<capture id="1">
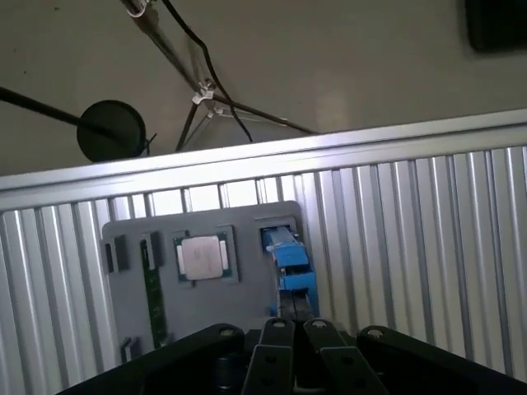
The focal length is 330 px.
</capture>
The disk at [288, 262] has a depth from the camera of 18.9 centimeters.
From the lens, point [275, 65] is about 119.1 centimeters away.
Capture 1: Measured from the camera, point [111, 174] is 35.0 centimeters away.
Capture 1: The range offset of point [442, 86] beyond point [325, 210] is 82.3 centimeters.
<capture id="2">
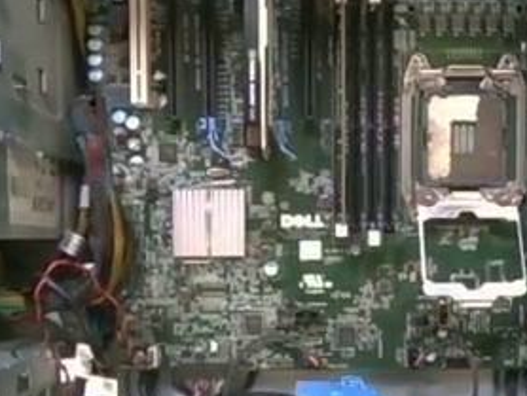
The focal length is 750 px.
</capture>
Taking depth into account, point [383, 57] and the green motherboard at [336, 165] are 7.1 centimeters apart.
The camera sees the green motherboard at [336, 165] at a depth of 47.1 centimeters.
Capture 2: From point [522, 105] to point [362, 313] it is 16.2 centimeters.
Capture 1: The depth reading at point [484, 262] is 35.0 centimeters.
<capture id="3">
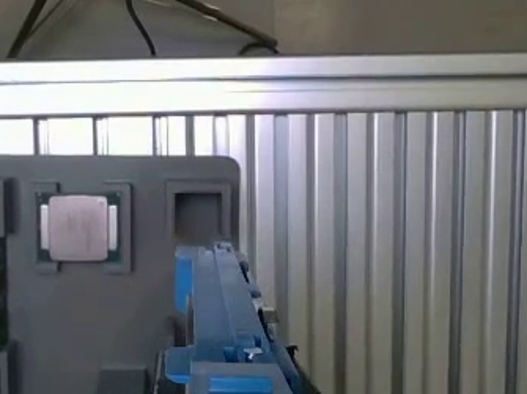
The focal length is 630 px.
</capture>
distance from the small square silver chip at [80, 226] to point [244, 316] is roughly 24.5 centimeters
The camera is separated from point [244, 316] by 16.2 centimeters.
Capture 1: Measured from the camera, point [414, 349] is 9.9 centimeters away.
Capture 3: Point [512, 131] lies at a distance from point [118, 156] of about 26.4 centimeters.
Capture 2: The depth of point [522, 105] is 47.1 centimeters.
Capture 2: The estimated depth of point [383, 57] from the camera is 47.3 centimeters.
